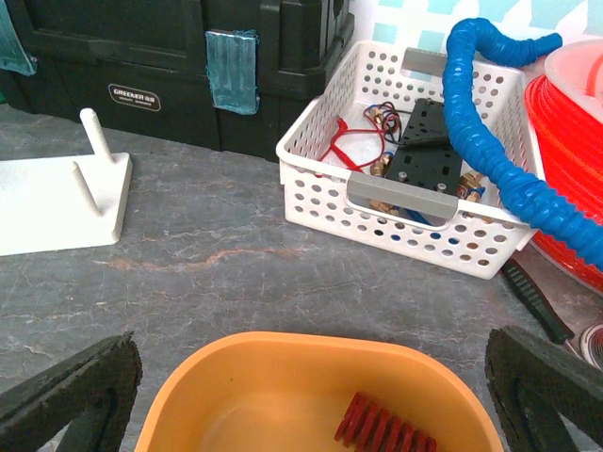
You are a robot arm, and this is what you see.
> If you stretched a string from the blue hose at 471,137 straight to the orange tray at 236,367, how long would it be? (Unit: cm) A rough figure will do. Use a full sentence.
The segment joining the blue hose at 471,137 and the orange tray at 236,367 has a length of 23cm.
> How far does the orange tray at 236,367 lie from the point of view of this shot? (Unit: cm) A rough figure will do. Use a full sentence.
Looking through the camera, the orange tray at 236,367 is about 20cm away.
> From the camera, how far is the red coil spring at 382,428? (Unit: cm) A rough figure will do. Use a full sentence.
The red coil spring at 382,428 sits 20cm from the camera.
